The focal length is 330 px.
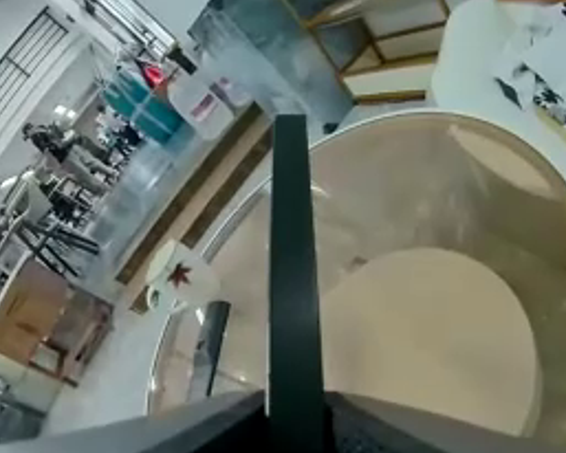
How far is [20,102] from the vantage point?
5.43 m

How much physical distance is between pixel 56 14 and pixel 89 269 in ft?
19.25

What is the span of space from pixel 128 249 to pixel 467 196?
2194mm

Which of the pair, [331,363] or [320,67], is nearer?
[331,363]

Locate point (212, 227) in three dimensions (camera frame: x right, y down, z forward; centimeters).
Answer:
(-40.3, 0.5, 188.5)

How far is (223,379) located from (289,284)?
1.142 ft

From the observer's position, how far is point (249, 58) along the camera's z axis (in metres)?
1.42

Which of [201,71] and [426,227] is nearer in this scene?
[426,227]

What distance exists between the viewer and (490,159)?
0.33 meters

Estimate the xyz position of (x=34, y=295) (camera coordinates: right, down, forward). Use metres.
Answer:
(-1.585, 0.431, 1.843)

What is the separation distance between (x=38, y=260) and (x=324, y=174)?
8.170 feet

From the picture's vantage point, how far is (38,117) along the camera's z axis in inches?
222.64

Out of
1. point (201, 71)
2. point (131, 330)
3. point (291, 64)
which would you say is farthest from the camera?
point (201, 71)

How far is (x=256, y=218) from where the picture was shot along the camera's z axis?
2.048 ft

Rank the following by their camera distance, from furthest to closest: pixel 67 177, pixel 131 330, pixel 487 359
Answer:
pixel 67 177, pixel 131 330, pixel 487 359

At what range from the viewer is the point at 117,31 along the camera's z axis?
5103mm

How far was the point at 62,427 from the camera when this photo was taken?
1892 mm

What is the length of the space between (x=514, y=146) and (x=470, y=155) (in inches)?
3.13

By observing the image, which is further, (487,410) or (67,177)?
(67,177)

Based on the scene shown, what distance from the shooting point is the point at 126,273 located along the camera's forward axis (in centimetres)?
208.7

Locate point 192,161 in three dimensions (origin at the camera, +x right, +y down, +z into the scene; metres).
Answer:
(-0.626, -0.449, 2.258)

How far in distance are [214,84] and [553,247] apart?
238.9 centimetres

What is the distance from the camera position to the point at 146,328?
1.75 meters
